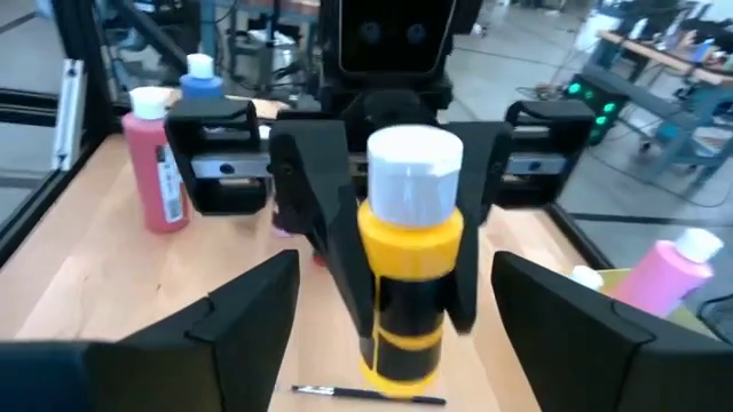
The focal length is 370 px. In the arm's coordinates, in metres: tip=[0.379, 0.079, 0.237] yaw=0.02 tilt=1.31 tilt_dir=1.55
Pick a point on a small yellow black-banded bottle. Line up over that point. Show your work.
Small yellow black-banded bottle: at (410, 219)
Spot straight below the gripper: (400, 266)
Offset right in the image ≈ -0.001 m
Offset up in the image ≈ 0.002 m
Image right, in the arm's axes = (cos(yaw), sin(yaw)) = (cos(0.02), sin(0.02)) = (1.000, 0.020)
Image up, in the arm's axes = (-sin(yaw), cos(yaw)) = (-0.020, 1.000)
Move = offset right × image right + offset up × image up = -0.001 × (1.000, 0.020) + 0.002 × (-0.020, 1.000) = (-0.001, 0.002) m
New position = tip + move = (0.379, 0.079) + (-0.001, 0.002) = (0.378, 0.081) m
Distance to move = √((-0.001)² + 0.002²) = 0.002 m
Lined up before the move (within 0.02 m)? 0.002 < 0.02, so yes
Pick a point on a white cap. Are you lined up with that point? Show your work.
White cap: at (414, 150)
Spot straight below the gripper: (400, 266)
Offset right in the image ≈ -0.003 m
Offset up in the image ≈ 0.011 m
Image right, in the arm's axes = (cos(yaw), sin(yaw)) = (cos(0.02), sin(0.02)) = (1.000, 0.020)
Image up, in the arm's axes = (-sin(yaw), cos(yaw)) = (-0.020, 1.000)
Move = offset right × image right + offset up × image up = -0.003 × (1.000, 0.020) + 0.011 × (-0.020, 1.000) = (-0.003, 0.011) m
New position = tip + move = (0.379, 0.079) + (-0.003, 0.011) = (0.376, 0.090) m
Distance to move = √((-0.003)² + 0.011²) = 0.011 m
Lined up (within 0.02 m)? 0.011 < 0.02, so yes
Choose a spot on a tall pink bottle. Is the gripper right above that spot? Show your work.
Tall pink bottle: at (162, 190)
Spot straight below the gripper: (400, 266)
Offset right in the image ≈ -0.203 m
Offset up in the image ≈ 0.253 m
Image right, in the arm's axes = (cos(yaw), sin(yaw)) = (cos(0.02), sin(0.02)) = (1.000, 0.020)
Image up, in the arm's axes = (-sin(yaw), cos(yaw)) = (-0.020, 1.000)
Move = offset right × image right + offset up × image up = -0.203 × (1.000, 0.020) + 0.253 × (-0.020, 1.000) = (-0.208, 0.249) m
New position = tip + move = (0.379, 0.079) + (-0.208, 0.249) = (0.171, 0.328) m
Distance to move = √((-0.208)² + 0.249²) = 0.324 m
Lined up (within 0.02 m)? 0.324 ≥ 0.02, so no
